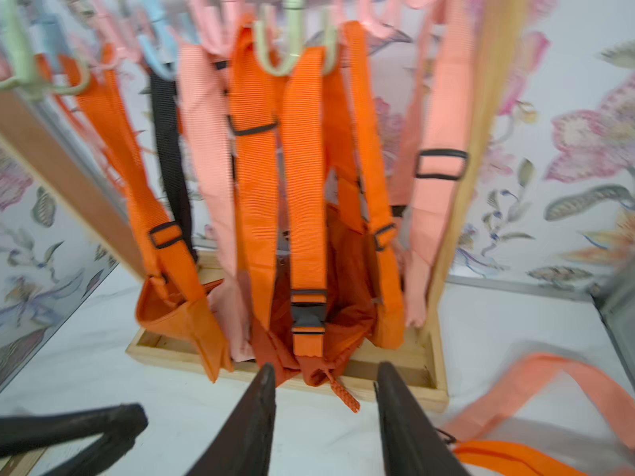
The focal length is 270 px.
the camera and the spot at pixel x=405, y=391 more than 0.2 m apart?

No.

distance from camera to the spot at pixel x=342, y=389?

About 40.9 cm.

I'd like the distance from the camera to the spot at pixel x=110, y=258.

Its depth is about 79.7 cm.

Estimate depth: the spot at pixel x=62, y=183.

The spot at pixel x=62, y=183 sits about 36.7 cm away.

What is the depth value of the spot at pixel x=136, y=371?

It's 54.2 cm away.

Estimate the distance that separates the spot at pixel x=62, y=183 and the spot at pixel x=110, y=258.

Roughly 51.7 cm.

